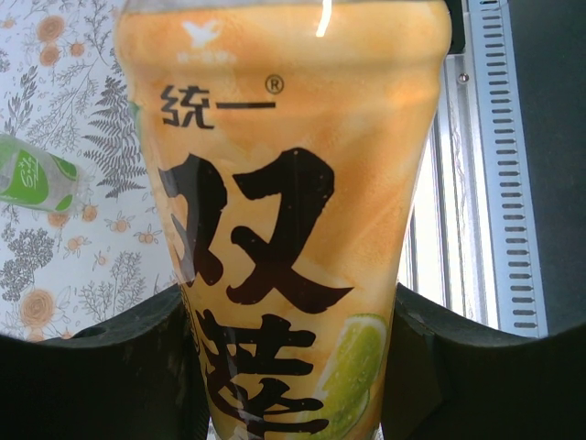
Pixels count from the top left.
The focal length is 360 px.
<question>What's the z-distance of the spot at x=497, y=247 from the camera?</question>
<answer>Somewhere near 33.8 centimeters.</answer>
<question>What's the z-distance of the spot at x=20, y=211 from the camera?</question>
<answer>Somewhere near 41.8 centimeters.</answer>
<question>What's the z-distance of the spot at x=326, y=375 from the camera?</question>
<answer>Somewhere near 8.4 centimeters.</answer>
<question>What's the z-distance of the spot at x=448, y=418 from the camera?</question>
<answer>Somewhere near 6.6 centimeters.</answer>
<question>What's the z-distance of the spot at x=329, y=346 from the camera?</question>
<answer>Somewhere near 8.0 centimeters.</answer>
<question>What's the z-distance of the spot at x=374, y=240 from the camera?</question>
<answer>Somewhere near 7.3 centimeters.</answer>
